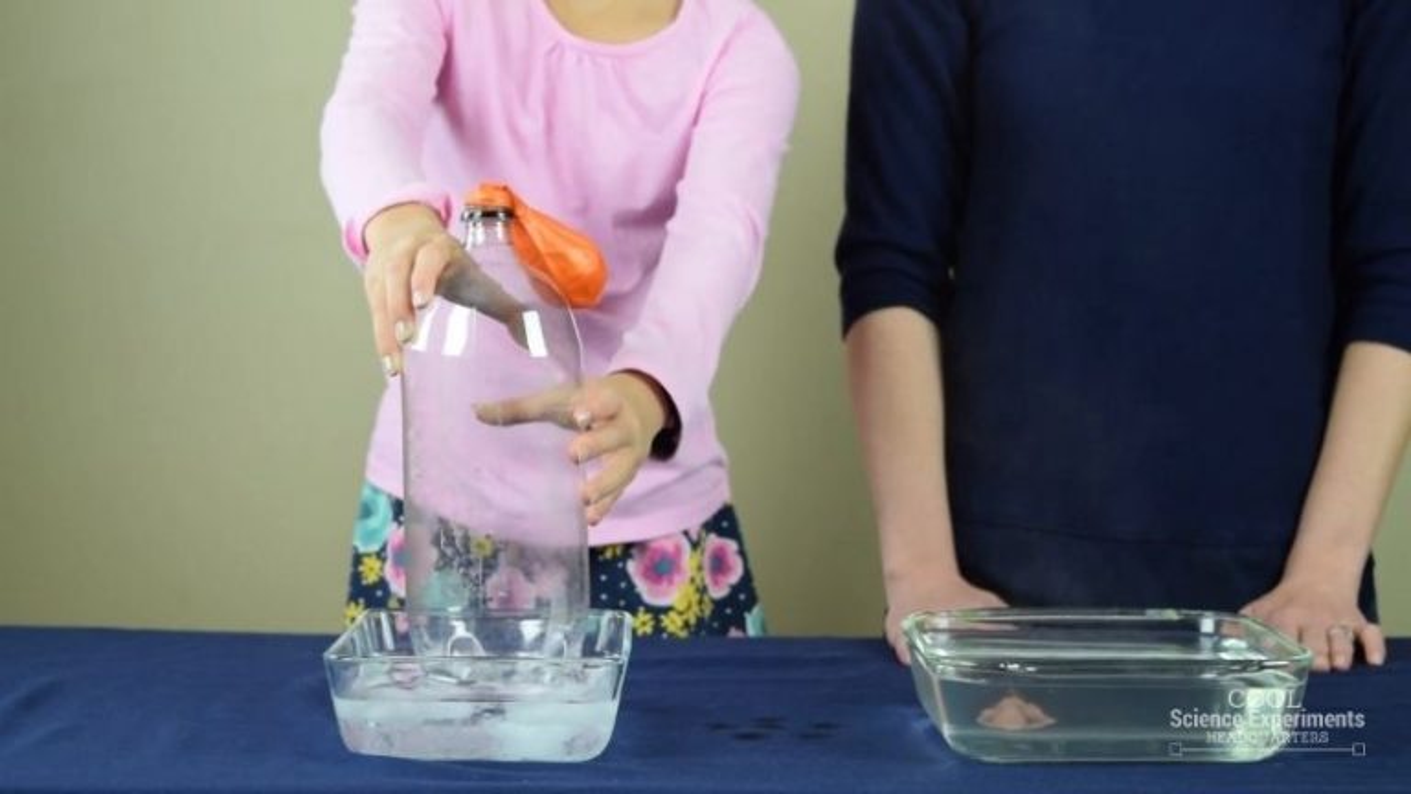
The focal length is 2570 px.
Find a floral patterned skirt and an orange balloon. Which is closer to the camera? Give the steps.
Floral patterned skirt: pixel (616, 572), depth ≈ 185.0 cm
Orange balloon: pixel (550, 247), depth ≈ 147.0 cm
Depths: 147.0 < 185.0
Closer: orange balloon
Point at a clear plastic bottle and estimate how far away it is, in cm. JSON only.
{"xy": [487, 458], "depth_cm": 165.0}
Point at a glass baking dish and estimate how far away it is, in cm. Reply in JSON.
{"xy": [1108, 686], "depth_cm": 137.1}
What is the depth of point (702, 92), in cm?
184.3
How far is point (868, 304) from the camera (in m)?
1.86
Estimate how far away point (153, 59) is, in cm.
252.7
